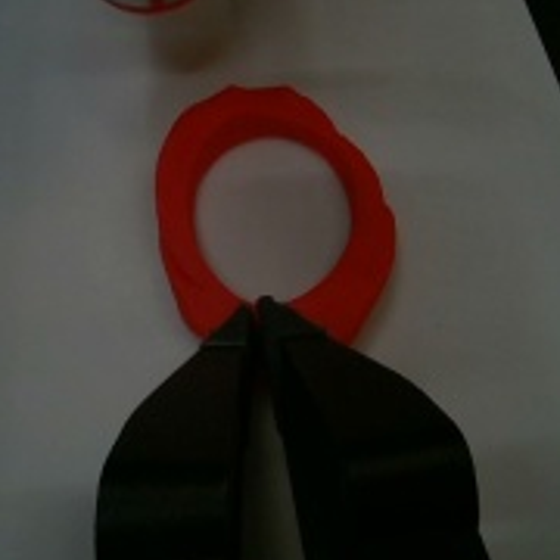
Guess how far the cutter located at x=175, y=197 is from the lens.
Roughly 0.155 metres.

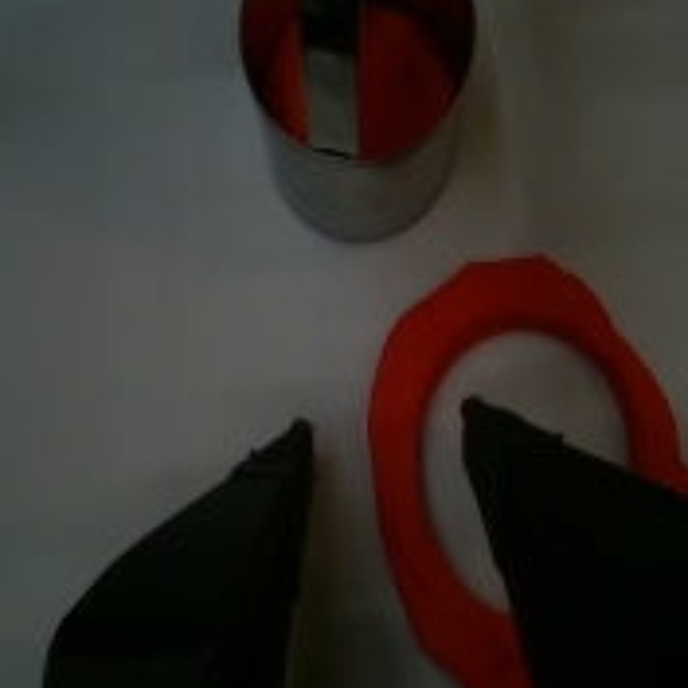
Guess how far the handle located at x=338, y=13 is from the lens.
Roughly 0.109 metres.

